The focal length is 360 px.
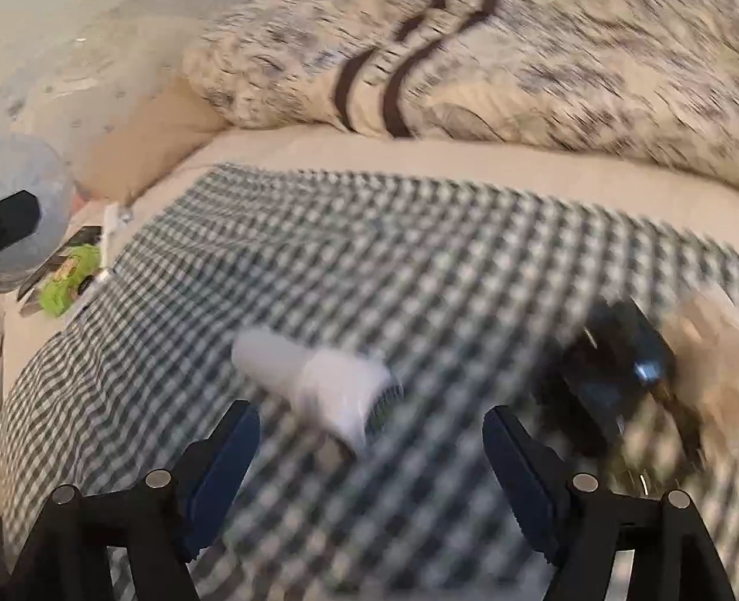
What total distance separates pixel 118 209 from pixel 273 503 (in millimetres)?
611

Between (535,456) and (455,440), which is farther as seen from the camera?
(455,440)

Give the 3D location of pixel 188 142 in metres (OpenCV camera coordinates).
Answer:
(-0.406, -0.360, 0.688)

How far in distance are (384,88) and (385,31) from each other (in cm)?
21.7

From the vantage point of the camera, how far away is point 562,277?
202mm

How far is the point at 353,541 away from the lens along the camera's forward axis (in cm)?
13.6

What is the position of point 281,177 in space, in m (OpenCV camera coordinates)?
(-0.106, -0.147, 0.409)

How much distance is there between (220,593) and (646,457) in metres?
0.22

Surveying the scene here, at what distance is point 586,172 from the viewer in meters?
0.27

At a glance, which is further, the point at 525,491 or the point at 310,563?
the point at 310,563

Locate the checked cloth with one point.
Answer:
(431, 281)

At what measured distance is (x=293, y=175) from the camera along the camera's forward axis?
1.319ft

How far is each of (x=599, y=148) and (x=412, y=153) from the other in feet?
0.66

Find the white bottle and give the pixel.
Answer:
[314, 384]

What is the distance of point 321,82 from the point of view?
458 millimetres

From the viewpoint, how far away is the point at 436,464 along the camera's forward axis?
6.00 inches

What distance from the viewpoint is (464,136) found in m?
0.36

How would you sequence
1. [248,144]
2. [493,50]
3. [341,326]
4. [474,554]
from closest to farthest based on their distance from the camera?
[474,554] < [341,326] < [493,50] < [248,144]

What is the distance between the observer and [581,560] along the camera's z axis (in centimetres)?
4.5
